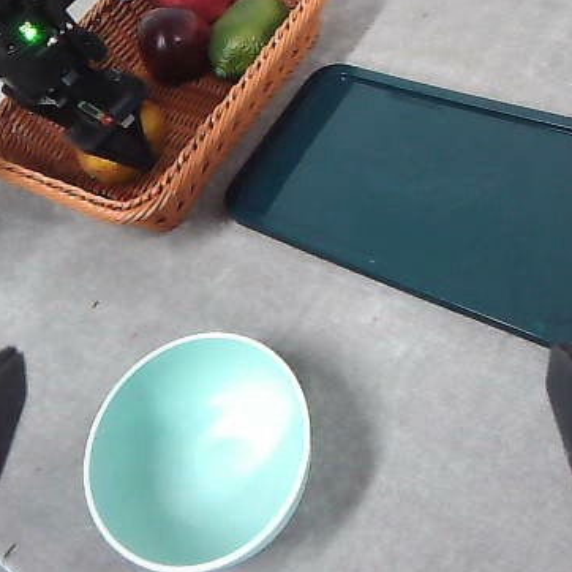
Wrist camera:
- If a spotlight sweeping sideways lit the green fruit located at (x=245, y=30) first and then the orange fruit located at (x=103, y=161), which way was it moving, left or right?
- left
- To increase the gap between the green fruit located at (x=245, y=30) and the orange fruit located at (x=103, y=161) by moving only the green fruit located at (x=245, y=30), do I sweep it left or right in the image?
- right
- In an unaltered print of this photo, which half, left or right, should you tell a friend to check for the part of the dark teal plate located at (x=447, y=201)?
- right
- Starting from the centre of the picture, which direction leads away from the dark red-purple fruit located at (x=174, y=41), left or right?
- right
